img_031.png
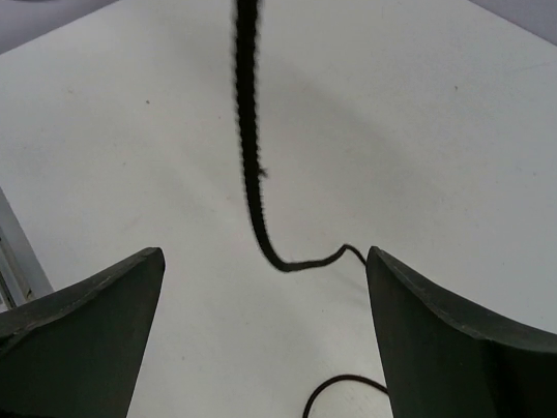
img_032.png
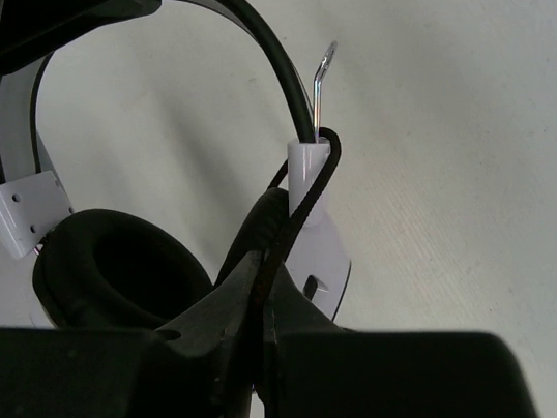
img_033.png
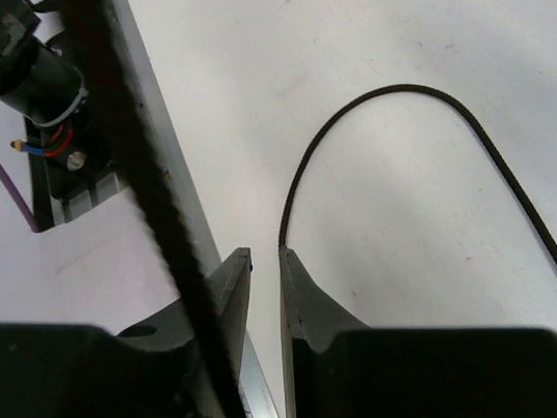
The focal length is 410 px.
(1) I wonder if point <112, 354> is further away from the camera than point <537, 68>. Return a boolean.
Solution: false
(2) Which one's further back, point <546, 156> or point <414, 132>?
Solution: point <414, 132>
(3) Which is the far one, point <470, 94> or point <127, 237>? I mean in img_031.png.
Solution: point <470, 94>
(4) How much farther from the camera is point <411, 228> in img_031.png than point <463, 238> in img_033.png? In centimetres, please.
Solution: 20.0 cm
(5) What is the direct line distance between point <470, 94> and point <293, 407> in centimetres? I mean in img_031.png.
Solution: approximately 43.2 cm
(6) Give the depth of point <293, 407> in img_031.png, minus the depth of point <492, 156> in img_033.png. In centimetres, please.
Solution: 10.9 cm
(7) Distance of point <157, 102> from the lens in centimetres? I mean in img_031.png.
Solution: approximately 54.8 cm
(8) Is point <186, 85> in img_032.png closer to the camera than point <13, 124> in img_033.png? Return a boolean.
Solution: true
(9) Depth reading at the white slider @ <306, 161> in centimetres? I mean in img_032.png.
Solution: approximately 16.0 cm
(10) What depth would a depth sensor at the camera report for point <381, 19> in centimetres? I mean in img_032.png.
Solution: approximately 33.1 cm
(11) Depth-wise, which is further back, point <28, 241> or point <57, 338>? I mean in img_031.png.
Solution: point <28, 241>
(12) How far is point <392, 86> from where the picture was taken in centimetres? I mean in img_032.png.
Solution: approximately 32.8 cm
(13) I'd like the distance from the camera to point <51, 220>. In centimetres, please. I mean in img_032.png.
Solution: approximately 20.6 cm
